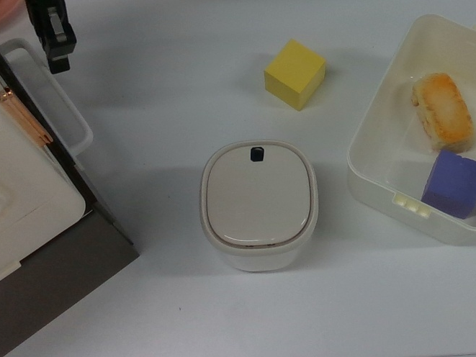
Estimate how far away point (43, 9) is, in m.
0.648
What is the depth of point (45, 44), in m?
0.704
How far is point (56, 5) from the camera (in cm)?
65.1
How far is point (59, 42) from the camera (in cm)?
65.6
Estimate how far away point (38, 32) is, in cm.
68.7
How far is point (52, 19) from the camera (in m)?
0.657
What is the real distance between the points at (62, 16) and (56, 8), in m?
0.010
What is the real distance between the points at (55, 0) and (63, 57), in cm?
10.0
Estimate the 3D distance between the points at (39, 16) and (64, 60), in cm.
7.8
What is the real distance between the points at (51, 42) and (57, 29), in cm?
1.5
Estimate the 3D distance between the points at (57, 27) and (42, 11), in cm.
2.1
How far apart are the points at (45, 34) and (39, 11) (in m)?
0.042
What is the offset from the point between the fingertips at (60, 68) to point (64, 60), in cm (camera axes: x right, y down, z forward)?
1.3, -0.7, -2.1
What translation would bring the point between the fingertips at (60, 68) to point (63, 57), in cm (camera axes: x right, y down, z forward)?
1.4, -1.1, -2.5
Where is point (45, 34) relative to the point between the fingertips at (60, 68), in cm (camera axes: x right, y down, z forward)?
0.8, -3.4, -6.0
